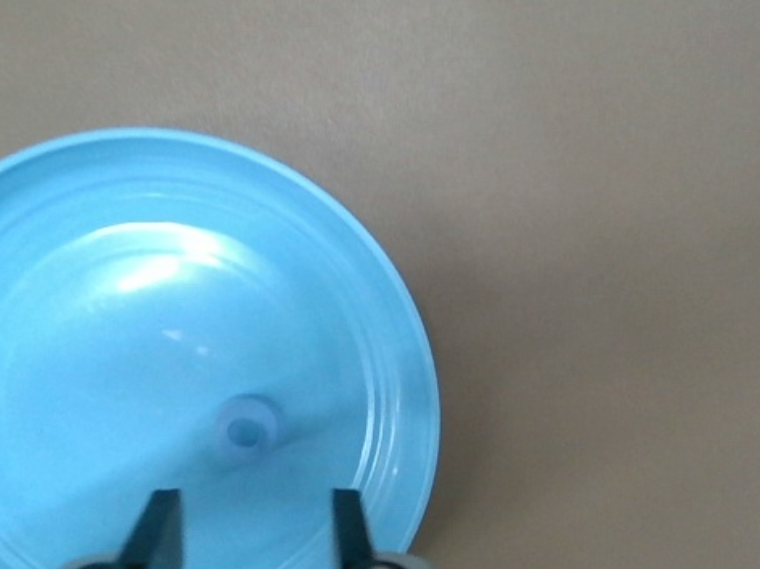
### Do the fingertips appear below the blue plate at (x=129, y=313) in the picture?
Yes.

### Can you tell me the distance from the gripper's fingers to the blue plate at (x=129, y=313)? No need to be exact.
9 cm from the fingertips.

